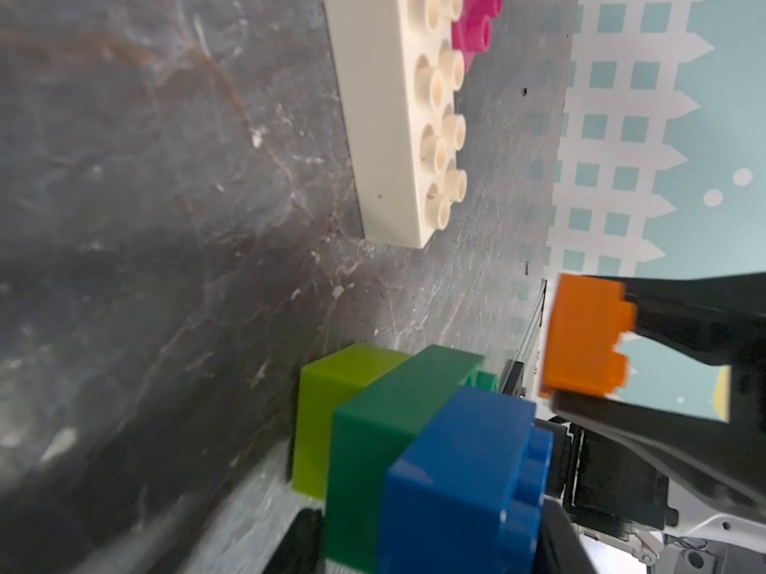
- Which way, leftward or rightward in the camera's view, must the orange brick at (594,316) be slid to knock into the lime brick at (336,377)?
Options: rightward | leftward
- leftward
- Suppose the blue brick at (465,483) and the orange brick at (594,316) were shifted, keeping their distances from the camera, so it looked straight through both. Which would be at the back, the orange brick at (594,316) or the blue brick at (465,483)?
Options: the blue brick | the orange brick
- the orange brick
- From the camera's view, can you rule out the lime brick at (336,377) being to the right of the orange brick at (594,316)?
Options: yes | no
- yes
- If the camera moved only as far as the blue brick at (465,483) is away, would it still fall short of the orange brick at (594,316)?
Options: no | yes
- yes
